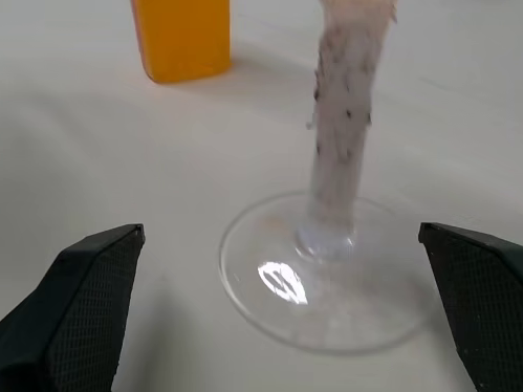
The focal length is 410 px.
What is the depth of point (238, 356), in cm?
11.0
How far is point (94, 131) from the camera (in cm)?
22.0
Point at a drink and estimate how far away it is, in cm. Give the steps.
Location: (181, 14)
Edge pixels: (138, 31), (229, 26)
Size in the image = √((229 − 138)² + (31 − 26)²) = 91 px
Physical size ≈ 5.9 cm
Distance = focal length × physical size / size in the image = 410 × 5.9 / 91 = 26.6 cm
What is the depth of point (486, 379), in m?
0.075
